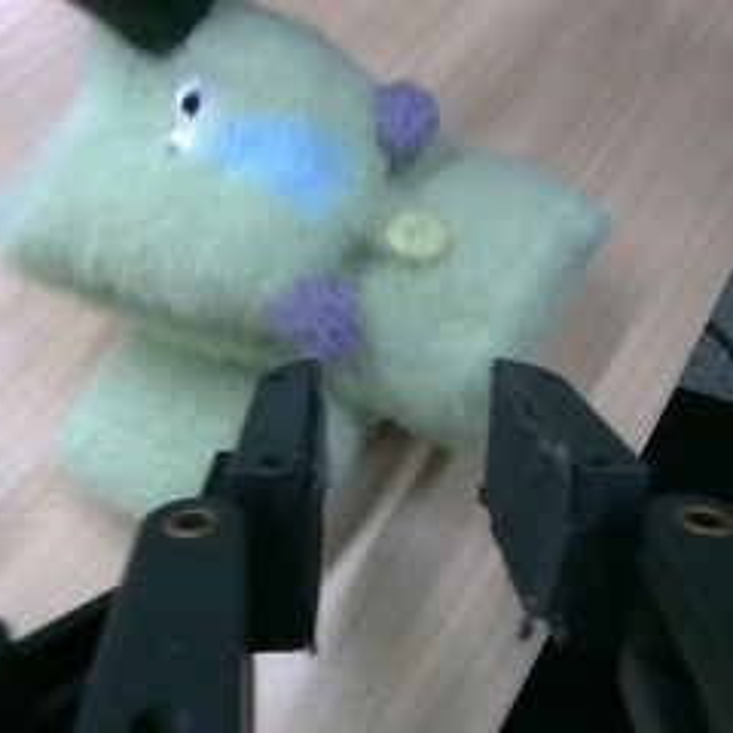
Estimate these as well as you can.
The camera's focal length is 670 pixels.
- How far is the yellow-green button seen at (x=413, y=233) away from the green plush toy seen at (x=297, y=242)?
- 0.9 inches
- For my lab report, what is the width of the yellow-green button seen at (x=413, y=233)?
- 0.5 inches
